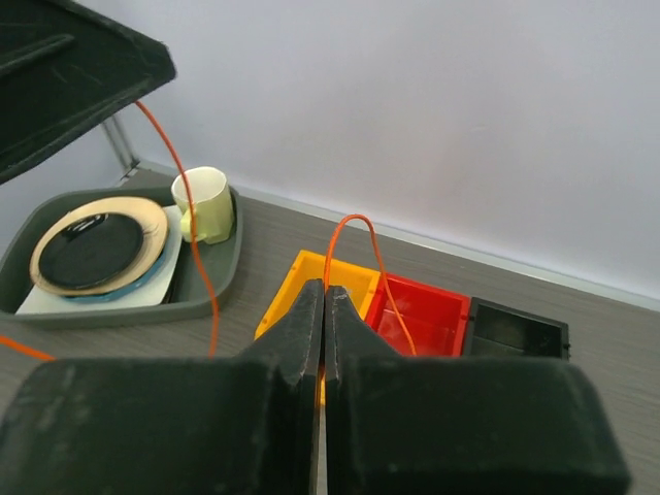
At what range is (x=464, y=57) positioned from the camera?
0.48 meters

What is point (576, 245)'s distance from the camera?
2.007 ft

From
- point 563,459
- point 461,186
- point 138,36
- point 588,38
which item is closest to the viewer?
point 563,459

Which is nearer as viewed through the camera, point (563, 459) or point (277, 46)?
point (563, 459)

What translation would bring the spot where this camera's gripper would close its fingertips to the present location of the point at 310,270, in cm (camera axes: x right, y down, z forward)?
(-2.7, 1.6, 43.3)

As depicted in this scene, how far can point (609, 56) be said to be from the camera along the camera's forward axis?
42.1 cm

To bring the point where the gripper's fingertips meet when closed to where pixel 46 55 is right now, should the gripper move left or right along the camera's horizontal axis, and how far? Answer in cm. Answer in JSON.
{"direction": "left", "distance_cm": 8.4}

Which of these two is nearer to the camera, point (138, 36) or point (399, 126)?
point (138, 36)

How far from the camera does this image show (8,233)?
0.68 meters

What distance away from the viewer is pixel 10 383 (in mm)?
540

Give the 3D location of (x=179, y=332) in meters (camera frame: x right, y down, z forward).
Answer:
(-0.220, 0.124, 0.584)

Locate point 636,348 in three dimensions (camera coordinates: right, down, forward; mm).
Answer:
(426, 141, 557)

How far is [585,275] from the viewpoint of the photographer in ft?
2.12

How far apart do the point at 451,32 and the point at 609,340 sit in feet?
1.54

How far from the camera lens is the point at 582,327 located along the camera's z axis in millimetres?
580

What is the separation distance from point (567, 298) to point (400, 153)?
1.108 feet

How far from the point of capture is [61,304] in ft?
1.83

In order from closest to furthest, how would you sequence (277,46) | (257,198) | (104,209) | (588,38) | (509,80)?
(588,38)
(509,80)
(277,46)
(104,209)
(257,198)

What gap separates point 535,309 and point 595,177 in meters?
0.20

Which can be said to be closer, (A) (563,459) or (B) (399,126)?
(A) (563,459)

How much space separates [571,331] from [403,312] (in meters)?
0.24

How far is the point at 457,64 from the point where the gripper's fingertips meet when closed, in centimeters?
44.1

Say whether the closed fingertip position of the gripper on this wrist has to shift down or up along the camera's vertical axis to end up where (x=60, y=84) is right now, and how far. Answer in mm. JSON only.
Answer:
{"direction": "up", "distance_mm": 69}

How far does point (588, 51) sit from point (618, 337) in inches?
15.38

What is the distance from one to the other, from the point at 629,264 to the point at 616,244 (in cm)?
4.5

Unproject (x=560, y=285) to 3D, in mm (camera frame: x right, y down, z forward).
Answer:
(358, 59, 627)

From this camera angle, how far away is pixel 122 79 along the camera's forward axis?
0.456 feet
